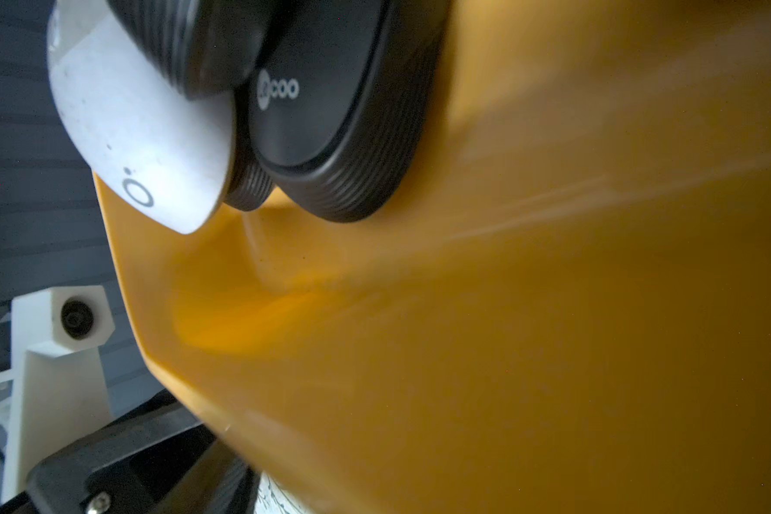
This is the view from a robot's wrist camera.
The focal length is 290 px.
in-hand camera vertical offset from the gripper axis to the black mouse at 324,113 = 8.5 centimetres up
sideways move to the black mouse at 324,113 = 0.7 centimetres to the left
